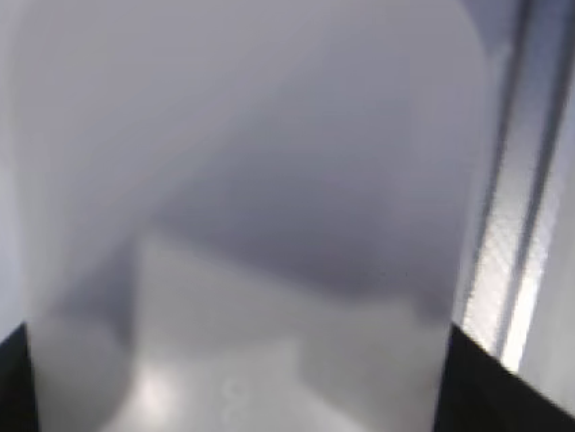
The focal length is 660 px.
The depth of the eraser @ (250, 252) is 93 mm.
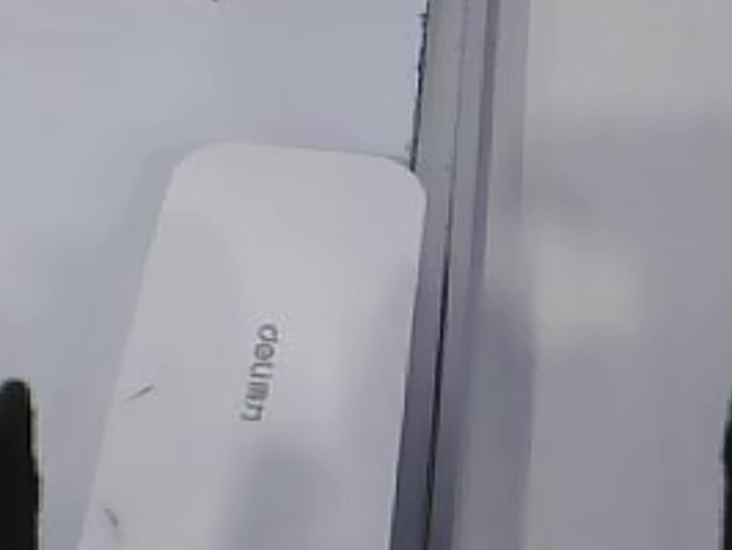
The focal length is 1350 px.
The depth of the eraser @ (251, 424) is 279 mm.
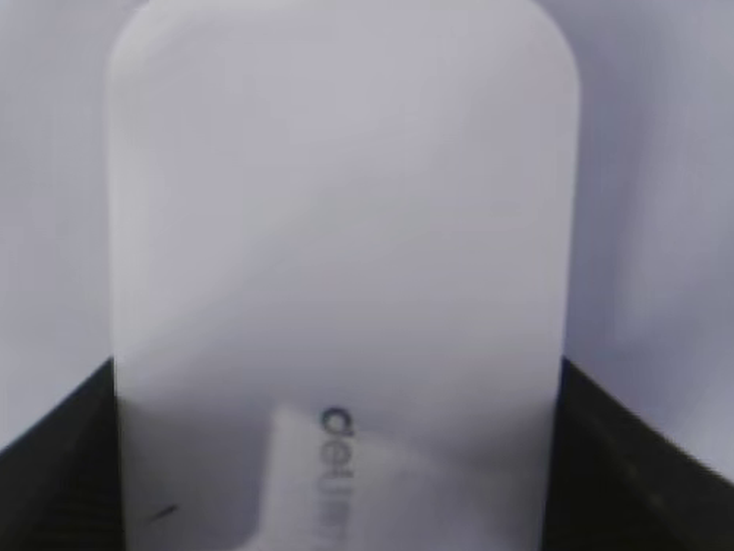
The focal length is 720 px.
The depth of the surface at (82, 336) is 126 mm.
